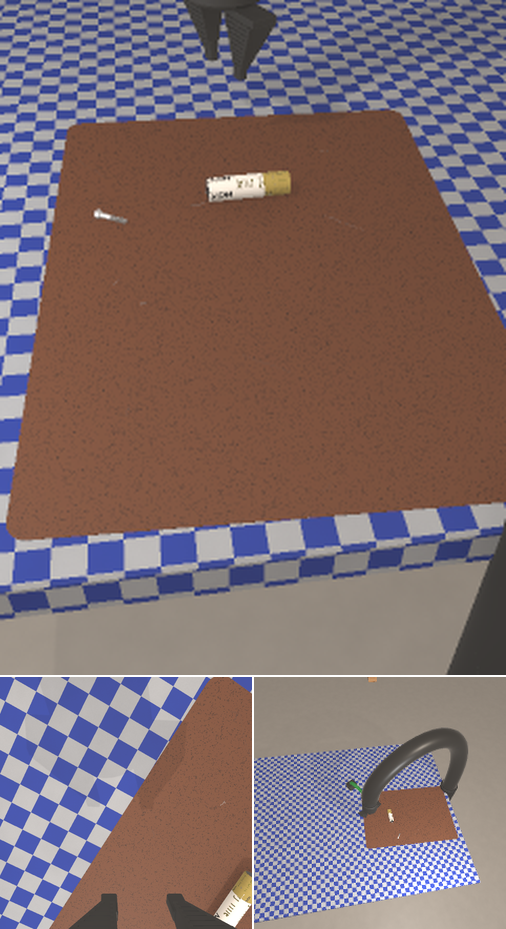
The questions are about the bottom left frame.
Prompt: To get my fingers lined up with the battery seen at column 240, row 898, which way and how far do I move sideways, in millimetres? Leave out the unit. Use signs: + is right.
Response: +94

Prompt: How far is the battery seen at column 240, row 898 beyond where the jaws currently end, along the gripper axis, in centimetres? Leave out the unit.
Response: 4.2

